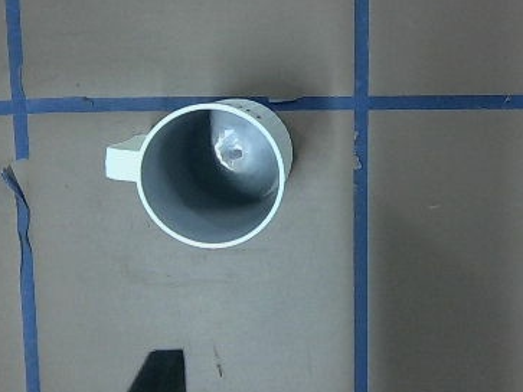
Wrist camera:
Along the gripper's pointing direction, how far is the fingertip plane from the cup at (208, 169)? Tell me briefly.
Approximately 0.309 metres.
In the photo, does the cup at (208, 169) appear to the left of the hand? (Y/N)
Y
